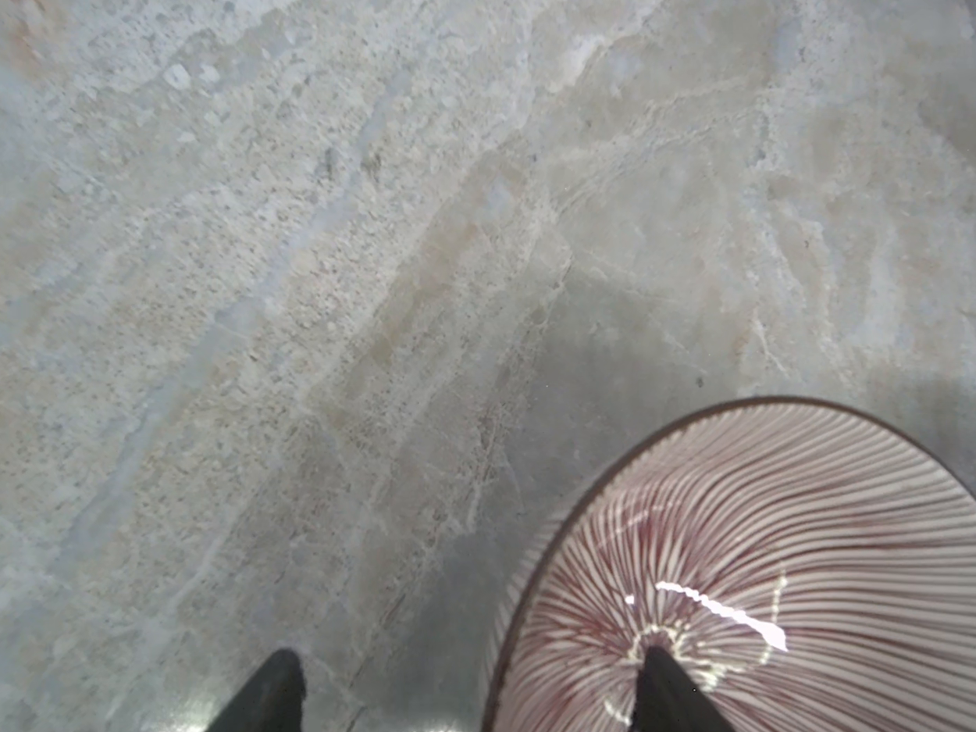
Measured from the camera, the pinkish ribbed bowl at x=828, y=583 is 5in away.
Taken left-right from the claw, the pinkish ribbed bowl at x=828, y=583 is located 3in to the right.
